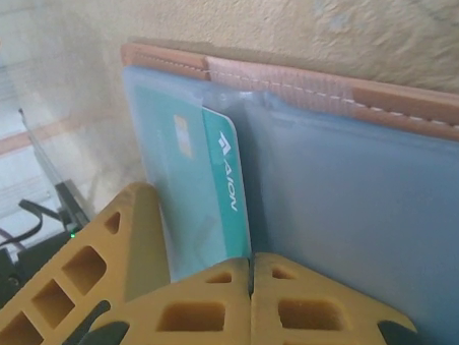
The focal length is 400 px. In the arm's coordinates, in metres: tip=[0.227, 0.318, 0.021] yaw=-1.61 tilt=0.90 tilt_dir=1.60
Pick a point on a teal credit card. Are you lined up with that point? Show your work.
Teal credit card: pixel (203, 193)
Where the gripper would land if it went straight down: (286, 253)
Gap right in the image ≈ -0.022 m
Gap up in the image ≈ 0.009 m
Image right, in the arm's axes = (cos(yaw), sin(yaw)) = (cos(-1.61), sin(-1.61)) = (-0.039, -0.999)
Image up, in the arm's axes = (-sin(yaw), cos(yaw)) = (0.999, -0.039)
Move = gap right * image right + gap up * image up = -0.022 * (-0.039, -0.999) + 0.009 * (0.999, -0.039) = (0.010, 0.022) m
Target = tip + move = (0.227, 0.318) + (0.010, 0.022) = (0.237, 0.340) m
Distance to move = sqrt(0.010^2 + 0.022^2) = 0.024 m
Lined up (within 0.02 m)? 0.024 >= 0.02, so no
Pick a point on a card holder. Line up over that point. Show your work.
Card holder: pixel (386, 107)
Where the gripper would land if it went straight down: (286, 253)
Gap right in the image ≈ 0.020 m
Gap up in the image ≈ 0.049 m
Image right, in the arm's axes = (cos(yaw), sin(yaw)) = (cos(-1.61), sin(-1.61)) = (-0.039, -0.999)
Image up, in the arm's axes = (-sin(yaw), cos(yaw)) = (0.999, -0.039)
Move = gap right * image right + gap up * image up = 0.020 * (-0.039, -0.999) + 0.049 * (0.999, -0.039) = (0.048, -0.022) m
Target = tip + move = (0.227, 0.318) + (0.048, -0.022) = (0.275, 0.296) m
Distance to move = sqrt(0.048^2 + (-0.022)^2) = 0.053 m
Lined up to begin with (within 0.02 m)? 0.053 >= 0.02, so no
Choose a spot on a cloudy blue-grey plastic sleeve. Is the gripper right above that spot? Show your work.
Cloudy blue-grey plastic sleeve: pixel (416, 224)
Where the gripper would land if it went straight down: (286, 253)
Gap right in the image ≈ 0.030 m
Gap up in the image ≈ 0.032 m
Image right, in the arm's axes = (cos(yaw), sin(yaw)) = (cos(-1.61), sin(-1.61)) = (-0.039, -0.999)
Image up, in the arm's axes = (-sin(yaw), cos(yaw)) = (0.999, -0.039)
Move = gap right * image right + gap up * image up = 0.030 * (-0.039, -0.999) + 0.032 * (0.999, -0.039) = (0.031, -0.031) m
Target = tip + move = (0.227, 0.318) + (0.031, -0.031) = (0.258, 0.287) m
Distance to move = sqrt(0.031^2 + (-0.031)^2) = 0.044 m
Lined up (within 0.02 m)? 0.044 >= 0.02, so no
